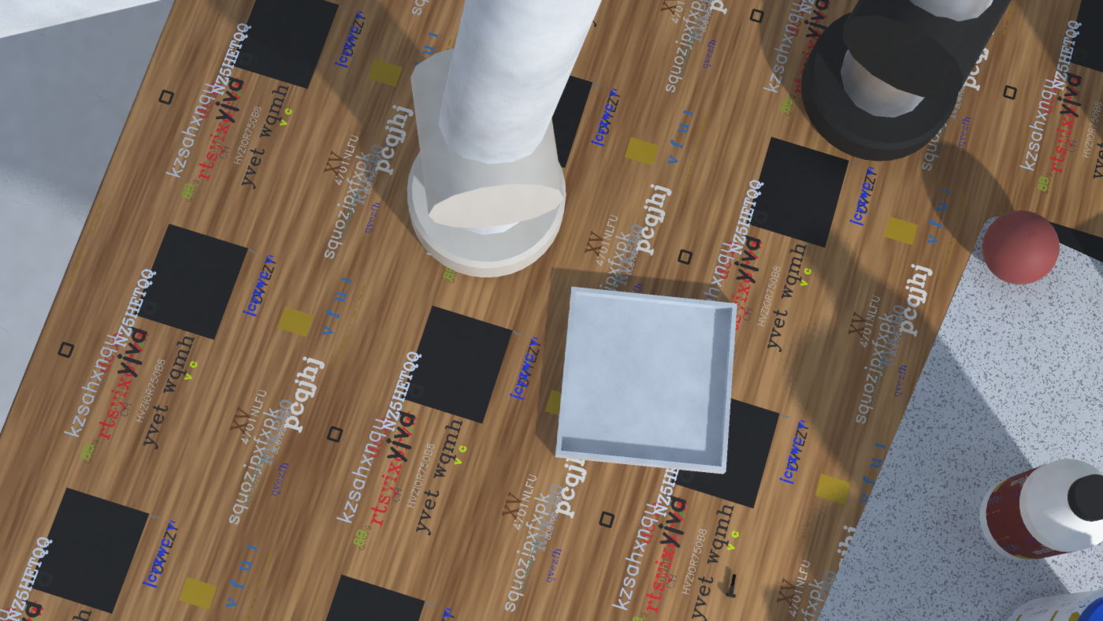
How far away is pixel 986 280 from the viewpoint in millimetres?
1177

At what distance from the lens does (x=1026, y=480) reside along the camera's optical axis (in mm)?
1052

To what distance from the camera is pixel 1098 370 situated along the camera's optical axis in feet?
3.818

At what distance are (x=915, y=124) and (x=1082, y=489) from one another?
12.71 inches

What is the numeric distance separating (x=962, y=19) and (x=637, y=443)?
38.3 cm

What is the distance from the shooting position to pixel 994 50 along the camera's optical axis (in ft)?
4.015

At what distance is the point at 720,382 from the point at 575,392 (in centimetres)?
11.1

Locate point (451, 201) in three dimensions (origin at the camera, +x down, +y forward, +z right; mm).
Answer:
(-72, 992, -66)

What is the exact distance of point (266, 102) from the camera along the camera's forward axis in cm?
118.7

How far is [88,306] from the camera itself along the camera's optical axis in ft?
3.749

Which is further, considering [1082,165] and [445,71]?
[1082,165]

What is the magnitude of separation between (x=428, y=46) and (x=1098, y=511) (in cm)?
61.1

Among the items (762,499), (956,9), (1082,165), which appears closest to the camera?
(956,9)

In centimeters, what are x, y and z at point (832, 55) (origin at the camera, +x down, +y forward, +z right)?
(-19.9, 117.9, 22.0)

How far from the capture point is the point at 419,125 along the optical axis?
102.1 cm

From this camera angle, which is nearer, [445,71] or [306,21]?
[445,71]

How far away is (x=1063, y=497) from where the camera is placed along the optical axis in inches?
39.81

